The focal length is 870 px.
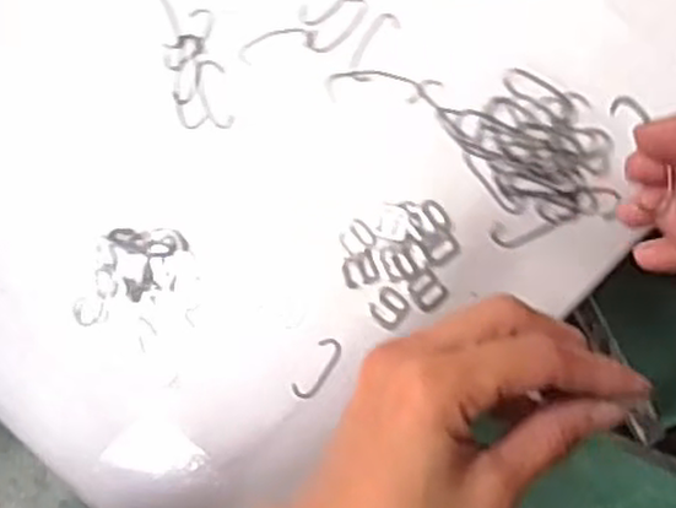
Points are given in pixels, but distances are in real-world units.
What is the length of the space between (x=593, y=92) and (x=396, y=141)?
0.341 ft

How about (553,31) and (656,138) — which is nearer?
(656,138)

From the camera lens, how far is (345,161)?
459 mm

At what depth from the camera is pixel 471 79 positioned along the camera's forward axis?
1.507ft

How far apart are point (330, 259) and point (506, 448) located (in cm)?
18.7

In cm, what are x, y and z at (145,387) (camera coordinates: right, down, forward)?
(-10.1, 7.0, 45.0)

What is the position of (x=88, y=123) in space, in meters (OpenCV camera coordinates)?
(-0.132, -0.069, 0.448)

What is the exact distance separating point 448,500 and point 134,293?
0.231m

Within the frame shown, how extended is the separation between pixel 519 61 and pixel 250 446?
0.803 ft

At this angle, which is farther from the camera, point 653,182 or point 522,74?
point 522,74

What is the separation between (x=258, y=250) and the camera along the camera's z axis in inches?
18.01

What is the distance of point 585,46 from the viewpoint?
463 millimetres

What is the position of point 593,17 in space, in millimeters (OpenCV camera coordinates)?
(132, -123, 463)

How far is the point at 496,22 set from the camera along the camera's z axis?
0.461 m

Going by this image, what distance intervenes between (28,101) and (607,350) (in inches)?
34.18

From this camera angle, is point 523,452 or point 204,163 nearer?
point 523,452

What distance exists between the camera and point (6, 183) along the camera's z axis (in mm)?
443

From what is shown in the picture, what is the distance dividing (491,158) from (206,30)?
0.165 metres

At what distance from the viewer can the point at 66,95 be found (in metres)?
0.447

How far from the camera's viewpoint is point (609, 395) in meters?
0.294

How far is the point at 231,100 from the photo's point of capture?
1.491 ft
